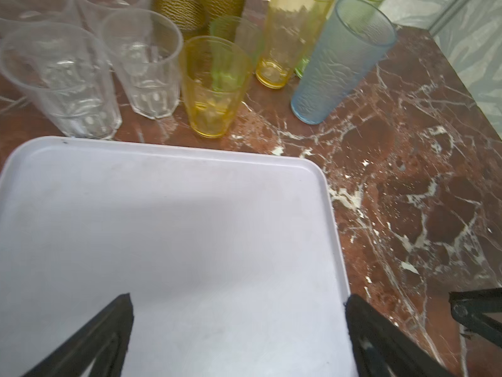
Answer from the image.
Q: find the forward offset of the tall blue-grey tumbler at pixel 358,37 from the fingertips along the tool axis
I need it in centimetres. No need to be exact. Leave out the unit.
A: 22
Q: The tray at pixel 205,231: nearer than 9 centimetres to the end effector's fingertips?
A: no
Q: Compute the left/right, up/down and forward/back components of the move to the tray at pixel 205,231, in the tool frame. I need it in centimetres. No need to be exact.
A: left: 4, then down: 7, then forward: 14
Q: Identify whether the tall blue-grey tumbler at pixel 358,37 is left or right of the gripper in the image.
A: right
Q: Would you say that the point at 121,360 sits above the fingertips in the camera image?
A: no
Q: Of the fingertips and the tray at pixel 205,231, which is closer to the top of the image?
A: the tray at pixel 205,231
